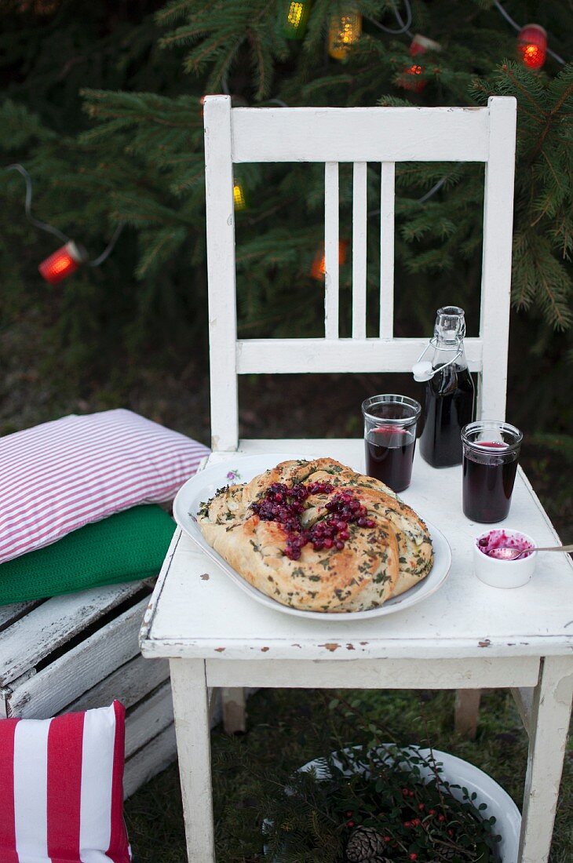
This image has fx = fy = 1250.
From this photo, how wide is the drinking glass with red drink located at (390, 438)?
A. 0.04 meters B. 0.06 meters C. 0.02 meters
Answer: B
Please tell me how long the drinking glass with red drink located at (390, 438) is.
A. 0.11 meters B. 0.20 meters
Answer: A
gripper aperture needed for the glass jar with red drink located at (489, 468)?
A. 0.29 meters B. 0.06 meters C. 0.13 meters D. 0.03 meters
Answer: B
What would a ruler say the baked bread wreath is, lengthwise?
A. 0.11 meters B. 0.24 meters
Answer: B
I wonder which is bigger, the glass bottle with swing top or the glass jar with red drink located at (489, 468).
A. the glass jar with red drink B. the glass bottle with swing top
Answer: B
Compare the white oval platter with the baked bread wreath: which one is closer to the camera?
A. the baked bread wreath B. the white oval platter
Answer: A
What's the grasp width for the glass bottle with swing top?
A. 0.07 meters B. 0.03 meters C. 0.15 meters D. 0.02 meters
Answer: A
